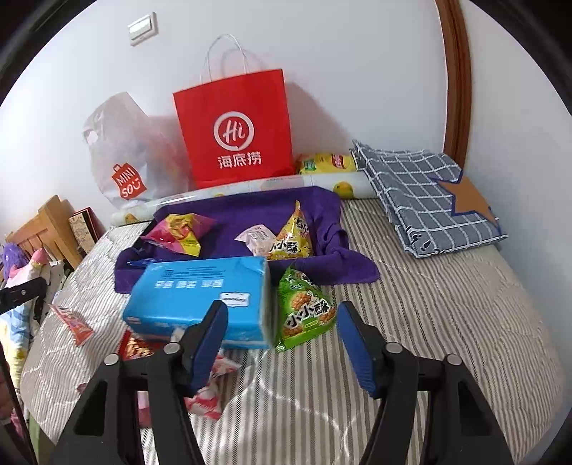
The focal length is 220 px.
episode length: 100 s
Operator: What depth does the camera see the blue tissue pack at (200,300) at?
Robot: 18.9 cm.
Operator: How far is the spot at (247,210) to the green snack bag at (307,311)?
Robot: 26.7 cm.
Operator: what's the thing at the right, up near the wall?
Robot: a dark checked cushion or folded cloth
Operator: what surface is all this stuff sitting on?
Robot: It's on a bed-like surface with a grey and white striped cover.
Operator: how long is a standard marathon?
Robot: about 42.2 km
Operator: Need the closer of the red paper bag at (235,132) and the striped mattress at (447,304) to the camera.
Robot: The striped mattress.
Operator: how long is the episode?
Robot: The episode is 100 seconds long.
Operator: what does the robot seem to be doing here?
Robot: It looks like it's sorting or picking up snack packets around a fabric bin.
